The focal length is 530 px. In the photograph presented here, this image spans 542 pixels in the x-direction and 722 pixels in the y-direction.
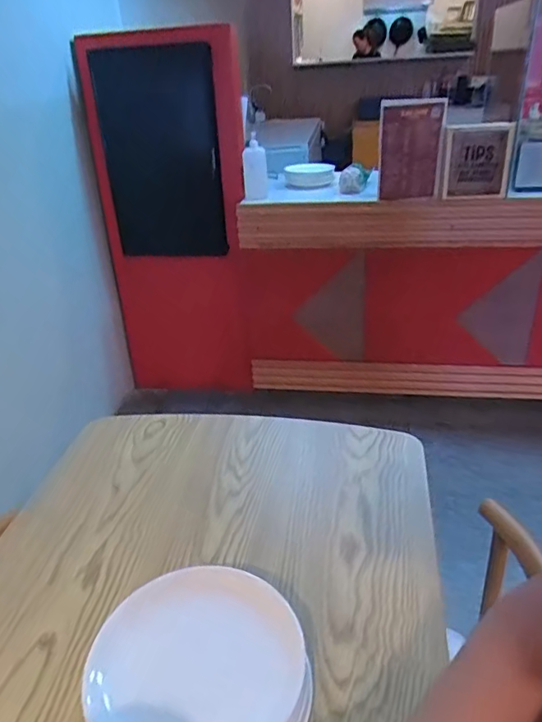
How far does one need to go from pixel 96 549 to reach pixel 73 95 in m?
1.564

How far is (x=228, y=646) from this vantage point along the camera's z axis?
1.593 feet

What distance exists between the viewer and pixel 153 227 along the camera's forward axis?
1905mm

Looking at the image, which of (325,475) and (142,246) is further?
(142,246)

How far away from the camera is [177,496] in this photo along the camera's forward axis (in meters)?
0.785

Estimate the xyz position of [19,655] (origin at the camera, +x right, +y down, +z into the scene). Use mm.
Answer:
(-281, 329, 588)

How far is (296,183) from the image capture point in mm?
1966

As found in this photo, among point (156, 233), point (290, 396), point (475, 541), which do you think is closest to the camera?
point (475, 541)

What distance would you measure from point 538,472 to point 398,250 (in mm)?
858

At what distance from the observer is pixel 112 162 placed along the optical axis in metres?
1.797

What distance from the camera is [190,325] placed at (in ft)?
6.884

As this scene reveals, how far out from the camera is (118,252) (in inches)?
78.67

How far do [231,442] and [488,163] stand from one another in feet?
4.084

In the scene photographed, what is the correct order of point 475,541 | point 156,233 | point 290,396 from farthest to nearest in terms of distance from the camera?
point 290,396 → point 156,233 → point 475,541

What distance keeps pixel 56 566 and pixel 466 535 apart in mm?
1238

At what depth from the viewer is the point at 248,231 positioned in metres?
1.849

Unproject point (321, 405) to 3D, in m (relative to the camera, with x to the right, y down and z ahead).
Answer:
(0.205, 0.182, 2.139)

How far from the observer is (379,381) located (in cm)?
202.1

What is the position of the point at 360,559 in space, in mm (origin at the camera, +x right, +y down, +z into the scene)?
(115, 255, 679)

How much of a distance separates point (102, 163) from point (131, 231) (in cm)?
24.9

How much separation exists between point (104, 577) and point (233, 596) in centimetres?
22.6

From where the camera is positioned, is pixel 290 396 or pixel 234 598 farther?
pixel 290 396
